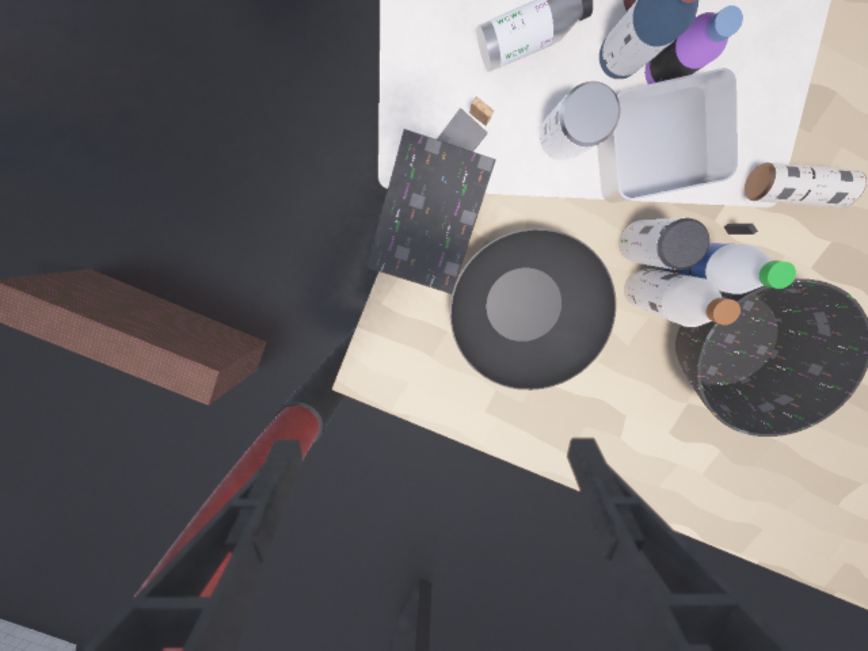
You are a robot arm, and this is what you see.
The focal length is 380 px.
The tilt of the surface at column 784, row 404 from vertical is 16°.
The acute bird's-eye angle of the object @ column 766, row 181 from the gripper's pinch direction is 5°.
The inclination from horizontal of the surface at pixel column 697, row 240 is 0°.
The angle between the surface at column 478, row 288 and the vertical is 50°.
